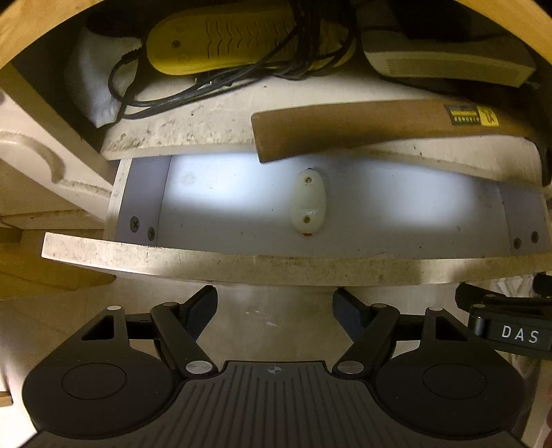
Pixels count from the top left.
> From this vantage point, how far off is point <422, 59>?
13.3 centimetres.
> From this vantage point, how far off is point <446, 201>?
23.0 centimetres.
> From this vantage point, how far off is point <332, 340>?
20.6 centimetres.
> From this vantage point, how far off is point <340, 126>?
13.3 centimetres.
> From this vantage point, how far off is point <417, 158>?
15.3 centimetres.
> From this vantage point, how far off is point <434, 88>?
16.5 centimetres.
